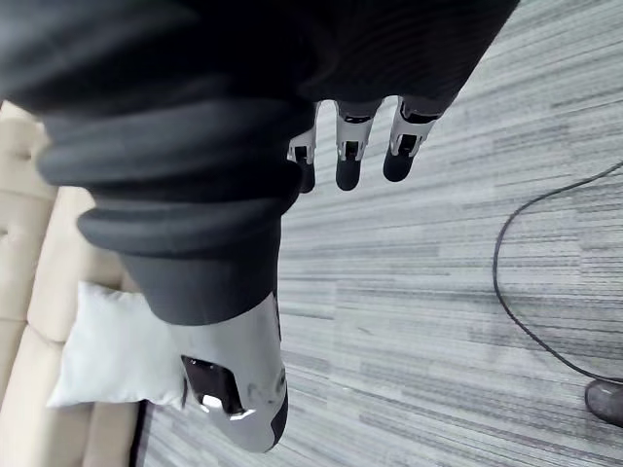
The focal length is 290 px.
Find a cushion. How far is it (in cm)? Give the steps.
Position in the image: (120, 354)
Edges: (115, 291), (115, 402)
Apparent size = 402 - 291 = 111 px
Actual size: about 39.6 cm
Depth = focal length * actual size / apparent size = 290 * 39.6 / 111 = 103.5 cm
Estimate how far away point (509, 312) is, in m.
0.54
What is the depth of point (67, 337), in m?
1.04
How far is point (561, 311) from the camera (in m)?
0.50
